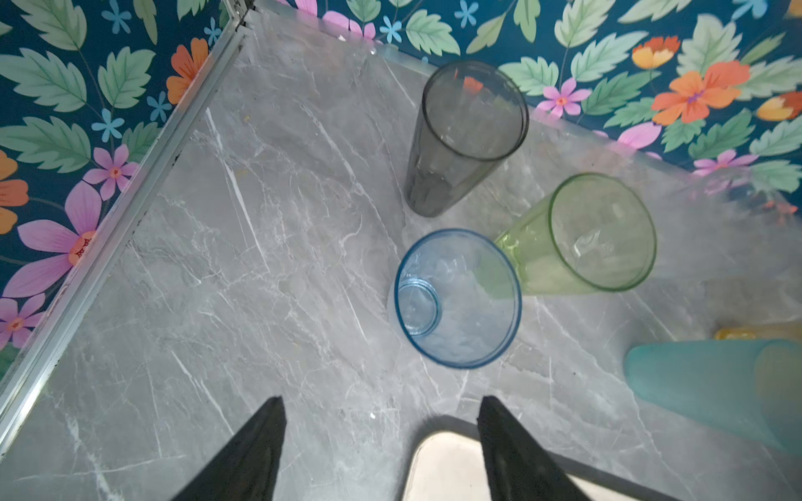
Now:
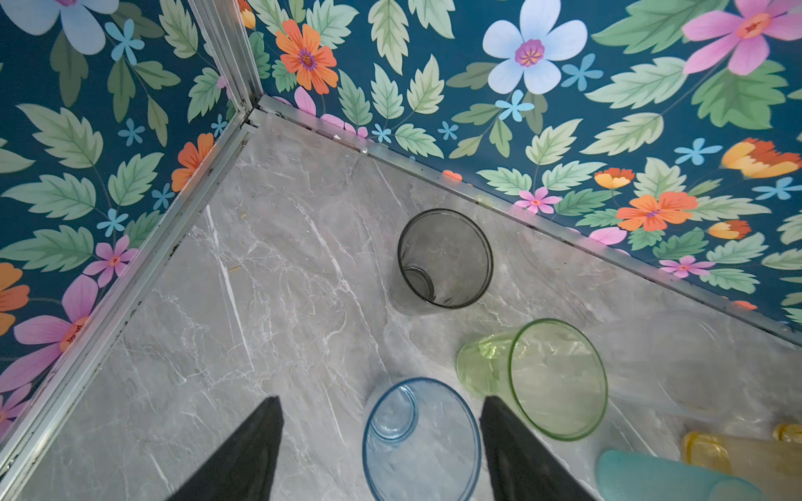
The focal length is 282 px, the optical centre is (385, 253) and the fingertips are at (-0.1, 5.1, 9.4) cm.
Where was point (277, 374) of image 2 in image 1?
[293, 275]
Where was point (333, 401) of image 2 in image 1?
[353, 300]
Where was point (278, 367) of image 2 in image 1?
[295, 269]
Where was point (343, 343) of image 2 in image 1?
[361, 245]
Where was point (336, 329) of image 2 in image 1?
[352, 231]
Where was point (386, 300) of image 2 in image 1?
[403, 202]
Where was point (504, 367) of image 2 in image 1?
[543, 223]
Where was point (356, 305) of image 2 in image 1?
[371, 208]
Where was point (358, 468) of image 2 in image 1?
[382, 363]
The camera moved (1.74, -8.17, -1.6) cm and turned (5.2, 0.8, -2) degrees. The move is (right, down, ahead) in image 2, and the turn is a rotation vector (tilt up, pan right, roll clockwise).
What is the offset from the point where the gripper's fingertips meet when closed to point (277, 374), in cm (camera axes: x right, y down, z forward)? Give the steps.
Match in image 1: (293, 275)
Lens distortion: small, but non-square pixels can throw off triangulation
Depth by eye: about 32.0 cm
Right of the camera: about -12.2 cm
Down from the camera: about 12.9 cm
From the fingertips = (right, down, depth) - fingertips = (-12.2, 12.9, 32.0) - (-0.1, 5.1, 9.4) = (-12.1, 7.8, 22.6) cm
Would closing now pinch that exact spot? no
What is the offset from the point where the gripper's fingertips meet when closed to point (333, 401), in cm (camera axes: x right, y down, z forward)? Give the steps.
Match in image 1: (353, 300)
Lens distortion: small, but non-square pixels can throw off triangulation
Depth by eye: about 31.9 cm
Right of the camera: about -5.8 cm
Down from the camera: about 15.7 cm
From the fingertips = (right, down, depth) - fingertips = (-5.8, 15.7, 31.9) - (-0.1, 5.1, 9.4) = (-5.7, 10.6, 22.5) cm
Would closing now pinch that exact spot? no
